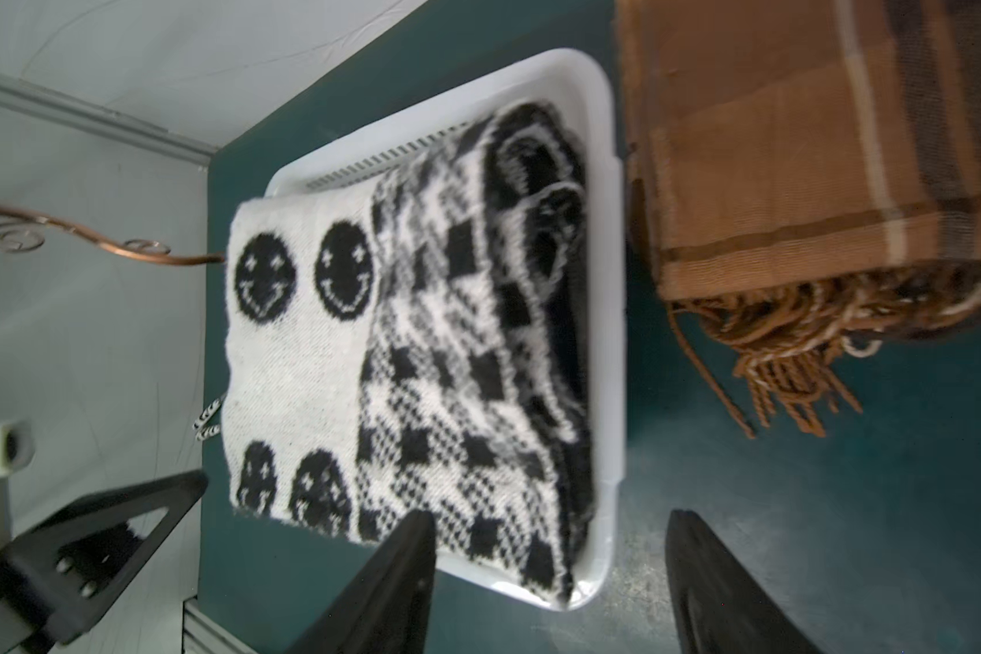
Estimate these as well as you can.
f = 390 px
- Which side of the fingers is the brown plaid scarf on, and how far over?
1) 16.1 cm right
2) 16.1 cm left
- 1)
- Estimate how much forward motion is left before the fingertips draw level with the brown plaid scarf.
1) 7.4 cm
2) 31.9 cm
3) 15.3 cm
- 3)
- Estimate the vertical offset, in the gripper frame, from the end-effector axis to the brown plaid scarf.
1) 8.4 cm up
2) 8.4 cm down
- 1)
